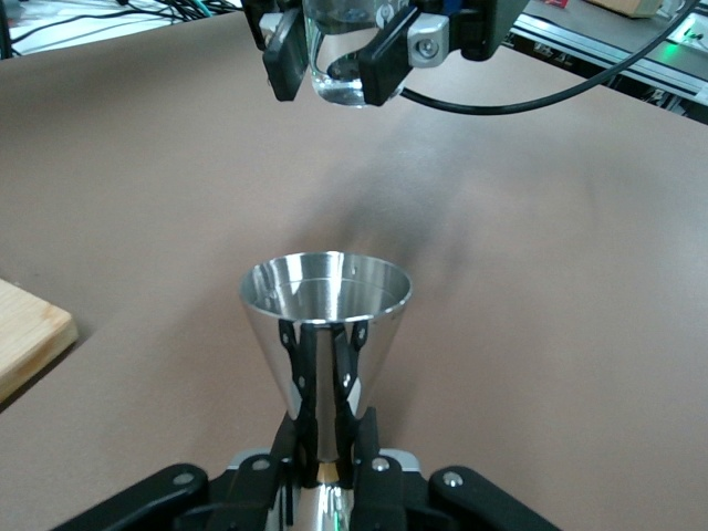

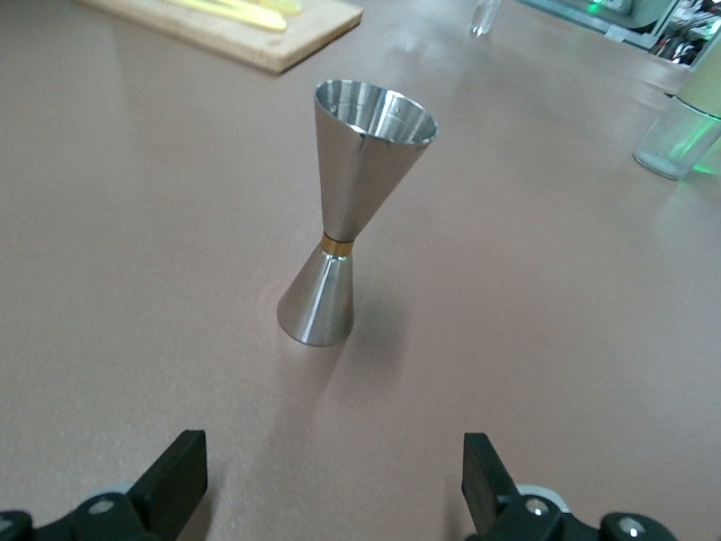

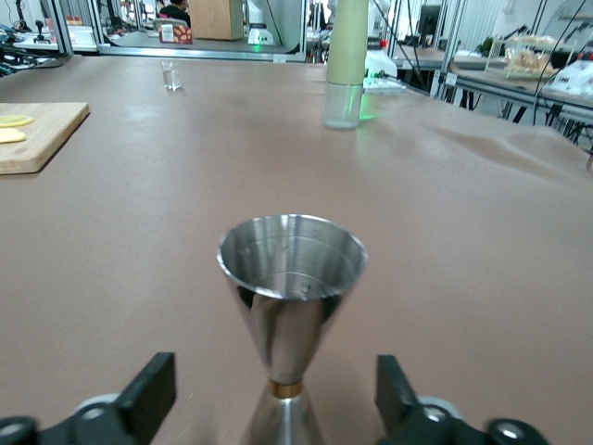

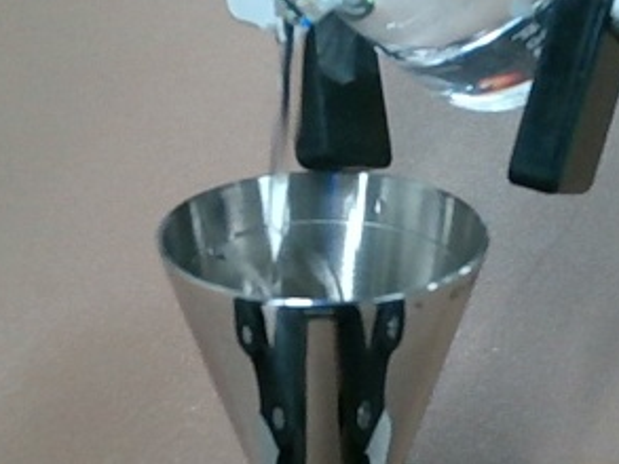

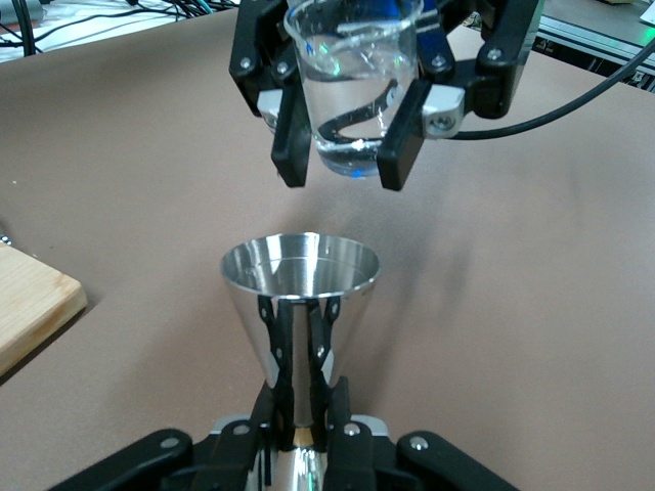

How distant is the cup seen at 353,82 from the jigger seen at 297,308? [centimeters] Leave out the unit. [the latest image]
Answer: 9.6
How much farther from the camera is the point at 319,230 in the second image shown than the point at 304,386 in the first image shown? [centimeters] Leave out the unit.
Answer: 17.7
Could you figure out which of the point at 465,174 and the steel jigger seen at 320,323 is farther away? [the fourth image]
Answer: point at 465,174
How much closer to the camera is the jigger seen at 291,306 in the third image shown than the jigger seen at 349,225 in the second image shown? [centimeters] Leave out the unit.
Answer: 7.0
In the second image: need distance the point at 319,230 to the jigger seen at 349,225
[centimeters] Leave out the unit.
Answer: 10.9
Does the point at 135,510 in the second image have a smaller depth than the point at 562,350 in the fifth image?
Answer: yes
